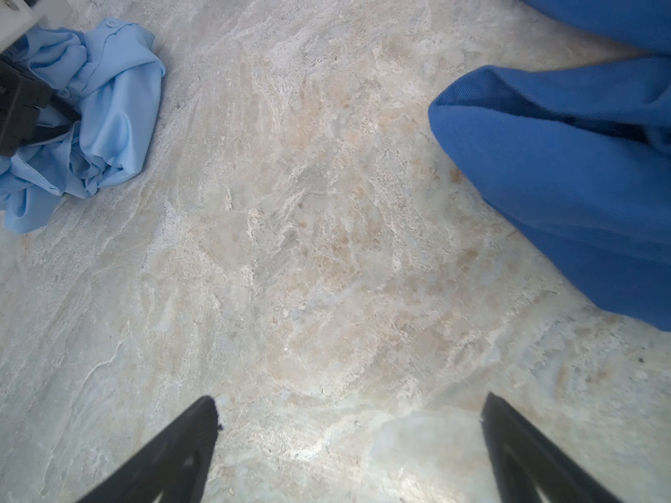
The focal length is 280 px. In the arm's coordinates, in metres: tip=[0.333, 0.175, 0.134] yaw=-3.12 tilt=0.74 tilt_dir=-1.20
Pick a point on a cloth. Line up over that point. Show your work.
Cloth: at (621, 158)
Where the gripper would land: (400, 360)
Gap right in the image ≈ 0.124 m
Gap up in the image ≈ 0.102 m
Image right, in the arm's axes = (cos(yaw), sin(yaw)) = (cos(-3.12), sin(-3.12)) = (-1.000, -0.022)
Image up, in the arm's axes = (-sin(yaw), cos(yaw)) = (0.022, -1.000)
Move = gap right × image right + gap up × image up = 0.124 × (-1.000, -0.022) + 0.102 × (0.022, -1.000) = (-0.122, -0.105) m
Target = tip + move = (0.333, 0.175) + (-0.122, -0.105) = (0.211, 0.070) m
Distance to move = √((-0.122)² + (-0.105)²) = 0.161 m
Lined up before the move (within 0.02 m)? 0.161 ≥ 0.02, so no
